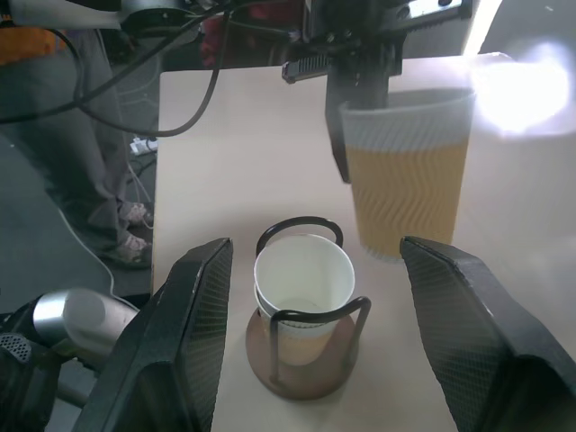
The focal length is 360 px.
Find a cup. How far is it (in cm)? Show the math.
Pixel: (407, 148)
Edge pixels: (351, 181), (464, 167)
Size in pixels = sqrt((464 - 351)^2 + (181 - 167)^2) = 114 px
True size ≈ 6.1 cm
Distance = focal length * true size / size in pixels = 360 * 6.1 / 114 = 19.3 cm
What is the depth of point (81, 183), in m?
0.96
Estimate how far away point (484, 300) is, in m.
0.07
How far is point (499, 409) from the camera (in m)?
0.06
